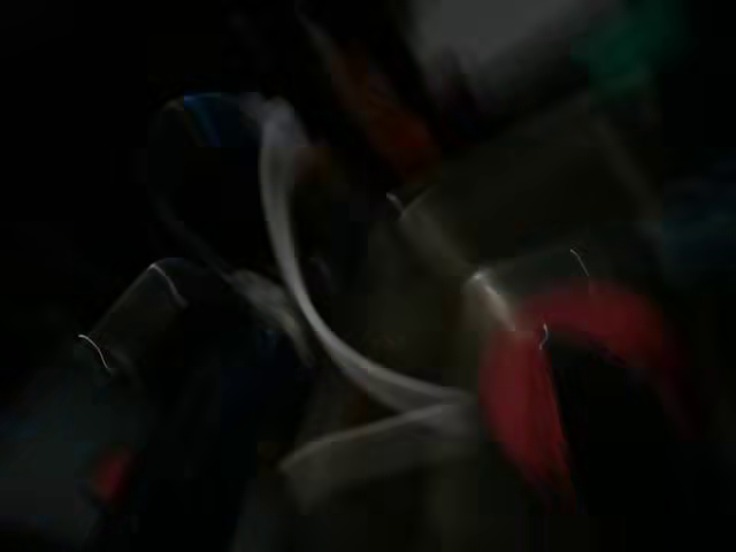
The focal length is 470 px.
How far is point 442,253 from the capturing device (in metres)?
0.614

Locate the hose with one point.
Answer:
[312, 309]

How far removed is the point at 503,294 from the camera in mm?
577

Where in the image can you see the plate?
(523,392)

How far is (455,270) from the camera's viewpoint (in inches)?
23.84
